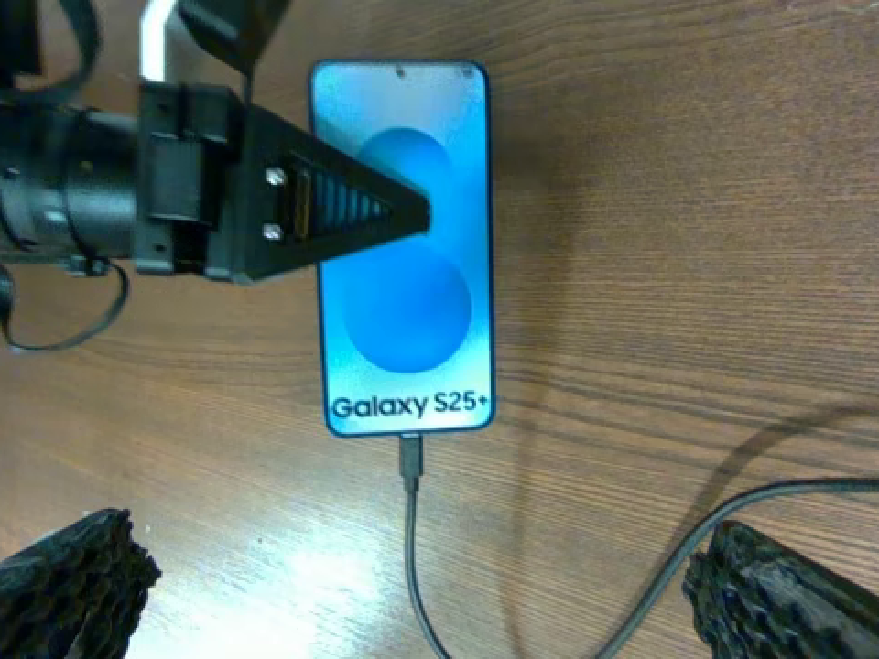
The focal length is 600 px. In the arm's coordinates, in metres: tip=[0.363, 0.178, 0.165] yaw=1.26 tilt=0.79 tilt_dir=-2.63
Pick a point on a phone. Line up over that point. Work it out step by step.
Phone: at (400, 110)
Going straight down, the gripper lands at: (688, 445)
Gap right in the picture ≈ -0.089 m
Gap up in the picture ≈ 0.133 m
Picture right, in the arm's axes = (cos(yaw), sin(yaw)) = (cos(1.26), sin(1.26)) = (0.306, 0.952)
Picture up, in the arm's axes = (-sin(yaw), cos(yaw)) = (-0.952, 0.306)
Move = gap right · picture right + gap up · picture up = -0.089 · (0.306, 0.952) + 0.133 · (-0.952, 0.306) = (-0.154, -0.044) m
Target = tip + move = (0.363, 0.178) + (-0.154, -0.044) = (0.209, 0.134) m
Length of the move = √((-0.154)² + (-0.044)²) = 0.160 m
Lined up to begin with (within 0.02 m)? 0.160 ≥ 0.02, so no
